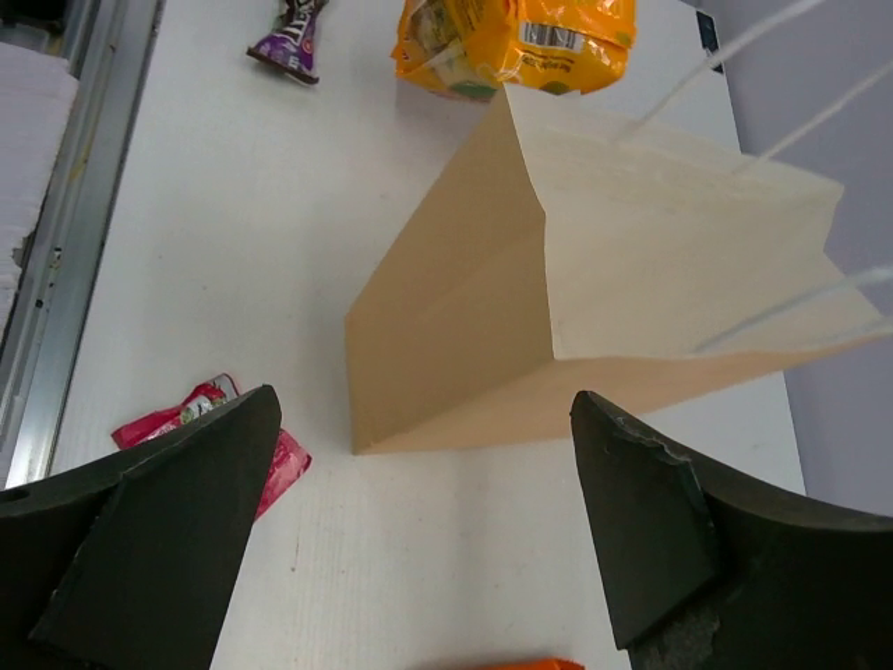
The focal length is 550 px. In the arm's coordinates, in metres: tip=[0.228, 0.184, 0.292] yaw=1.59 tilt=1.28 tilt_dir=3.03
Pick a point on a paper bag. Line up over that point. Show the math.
Paper bag: pixel (463, 335)
Spot straight below the gripper: (273, 490)
Offset right in the picture ≈ 0.047 m
Offset up in the picture ≈ 0.052 m
Picture right, in the arm's axes = (cos(yaw), sin(yaw)) = (cos(1.59), sin(1.59)) = (-0.019, 1.000)
Picture up, in the arm's axes = (-sin(yaw), cos(yaw)) = (-1.000, -0.019)
Move = offset right · picture right + offset up · picture up = 0.047 · (-0.019, 1.000) + 0.052 · (-1.000, -0.019) = (-0.053, 0.046) m
Goal = tip + move = (0.228, 0.184) + (-0.053, 0.046) = (0.175, 0.230) m
Distance to move = √((-0.053)² + 0.046²) = 0.070 m
Lined up before moving (within 0.02 m)? 0.070 ≥ 0.02, so no
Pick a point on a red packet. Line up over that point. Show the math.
Red packet: pixel (289, 464)
Spot straight below the gripper: (273, 490)
Offset right in the picture ≈ 0.008 m
Offset up in the picture ≈ 0.019 m
Picture right, in the arm's axes = (cos(yaw), sin(yaw)) = (cos(1.59), sin(1.59)) = (-0.019, 1.000)
Picture up, in the arm's axes = (-sin(yaw), cos(yaw)) = (-1.000, -0.019)
Move = offset right · picture right + offset up · picture up = 0.008 · (-0.019, 1.000) + 0.019 · (-1.000, -0.019) = (-0.019, 0.008) m
Goal = tip + move = (0.228, 0.184) + (-0.019, 0.008) = (0.209, 0.192) m
Distance to move = √((-0.019)² + 0.008²) = 0.021 m
Lined up before moving (within 0.02 m)? 0.021 ≥ 0.02, so no
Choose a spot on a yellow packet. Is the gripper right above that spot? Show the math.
Yellow packet: pixel (461, 48)
Spot straight below the gripper: (273, 490)
Offset right in the picture ≈ 0.078 m
Offset up in the picture ≈ 0.315 m
Picture right, in the arm's axes = (cos(yaw), sin(yaw)) = (cos(1.59), sin(1.59)) = (-0.019, 1.000)
Picture up, in the arm's axes = (-sin(yaw), cos(yaw)) = (-1.000, -0.019)
Move = offset right · picture right + offset up · picture up = 0.078 · (-0.019, 1.000) + 0.315 · (-1.000, -0.019) = (-0.316, 0.072) m
Goal = tip + move = (0.228, 0.184) + (-0.316, 0.072) = (-0.088, 0.256) m
Distance to move = √((-0.316)² + 0.072²) = 0.324 m
Lined up (within 0.02 m)? 0.324 ≥ 0.02, so no
